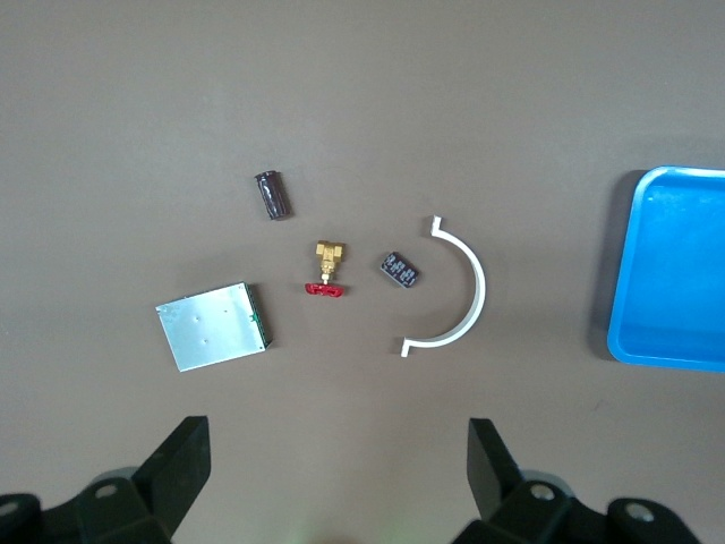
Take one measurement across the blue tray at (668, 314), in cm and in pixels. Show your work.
Physical size ≈ 26.4 cm
Opposite edges: (666, 167), (666, 366)
Size in pixels = 366 − 167 = 199 px
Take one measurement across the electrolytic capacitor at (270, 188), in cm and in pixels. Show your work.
Physical size ≈ 6.4 cm
Opposite edges: (265, 171), (281, 217)
Size in pixels = √((281 − 265)² + (217 − 171)²) = 49 px
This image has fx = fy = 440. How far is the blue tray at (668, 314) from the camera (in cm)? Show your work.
Distance from the camera = focal length × physical size / size in pixels = 440 × 26.4 / 199 = 58.4 cm
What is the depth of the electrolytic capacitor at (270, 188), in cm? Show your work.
Distance from the camera = focal length × physical size / size in pixels = 440 × 6.4 / 49 = 57.5 cm
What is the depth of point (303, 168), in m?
0.59
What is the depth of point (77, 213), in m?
0.62
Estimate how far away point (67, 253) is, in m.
0.63
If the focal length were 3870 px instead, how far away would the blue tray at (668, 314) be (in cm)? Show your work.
Distance from the camera = focal length × physical size / size in pixels = 3870 × 26.4 / 199 = 513.4 cm
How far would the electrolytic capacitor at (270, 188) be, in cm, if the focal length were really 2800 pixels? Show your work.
Distance from the camera = focal length × physical size / size in pixels = 2800 × 6.4 / 49 = 365.7 cm
